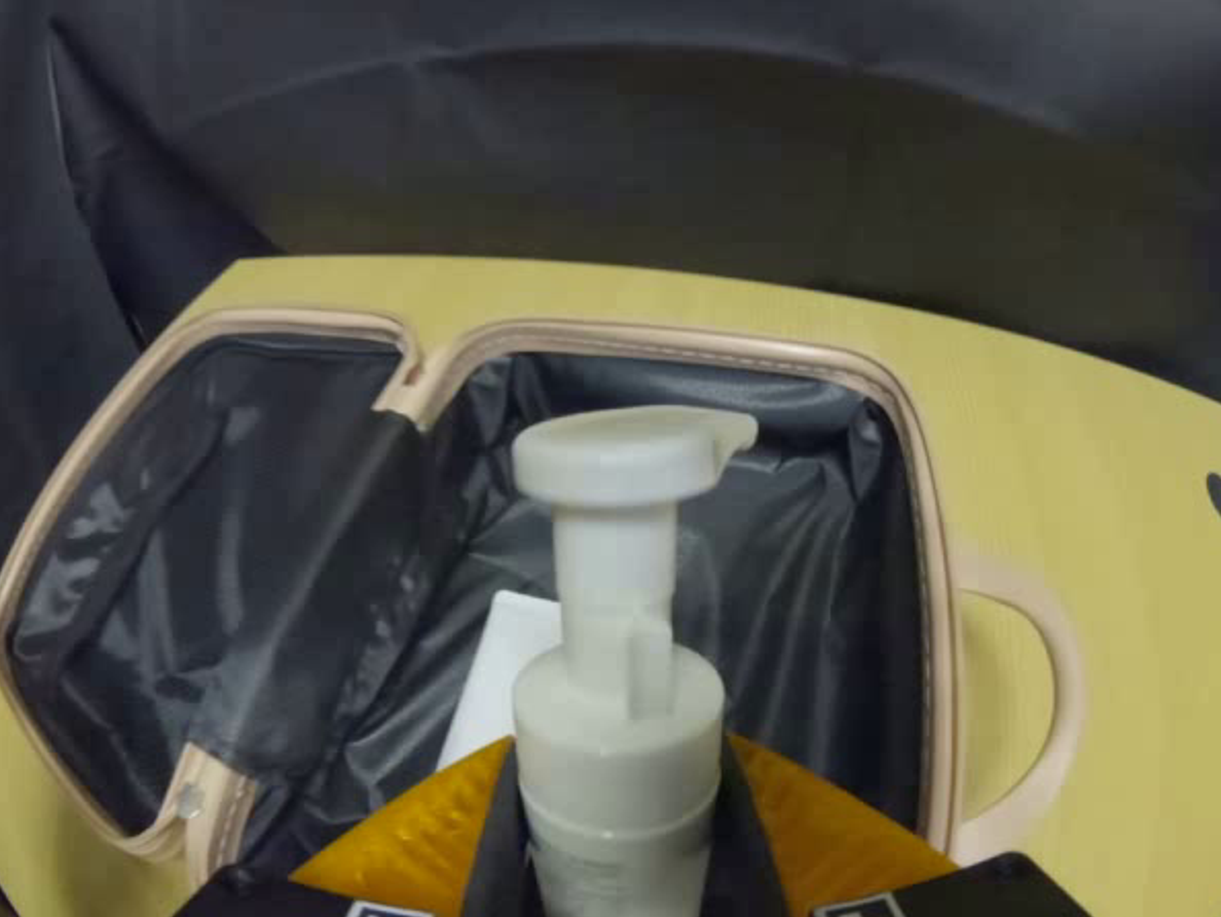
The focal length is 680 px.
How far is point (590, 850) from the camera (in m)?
0.098
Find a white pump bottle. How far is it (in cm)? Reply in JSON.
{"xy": [617, 728], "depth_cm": 9.5}
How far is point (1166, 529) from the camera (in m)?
0.316
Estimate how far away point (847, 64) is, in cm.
37.4
